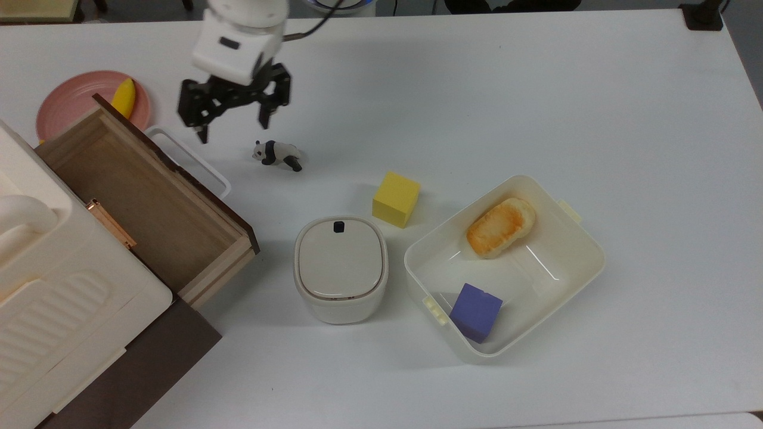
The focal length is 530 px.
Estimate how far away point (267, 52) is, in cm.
59.9
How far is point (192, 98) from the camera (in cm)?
64.7
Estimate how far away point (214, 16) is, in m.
0.573
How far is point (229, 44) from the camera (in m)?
0.566
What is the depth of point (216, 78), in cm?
64.6
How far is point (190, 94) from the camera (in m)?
0.644
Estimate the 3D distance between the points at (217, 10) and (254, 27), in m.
0.041
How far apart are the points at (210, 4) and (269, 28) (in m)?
0.067
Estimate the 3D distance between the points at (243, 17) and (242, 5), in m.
0.013
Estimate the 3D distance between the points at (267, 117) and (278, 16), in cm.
20.5
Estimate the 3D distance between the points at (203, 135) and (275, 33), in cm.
19.7
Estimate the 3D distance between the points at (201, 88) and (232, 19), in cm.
12.1
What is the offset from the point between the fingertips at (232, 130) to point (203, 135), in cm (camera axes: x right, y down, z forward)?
-2.7, 1.3, -4.4
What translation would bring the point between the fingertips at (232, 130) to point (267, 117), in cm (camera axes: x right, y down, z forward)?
5.0, -2.0, 0.2
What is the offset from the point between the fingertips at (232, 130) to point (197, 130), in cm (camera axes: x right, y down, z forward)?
-3.2, 0.8, -5.2
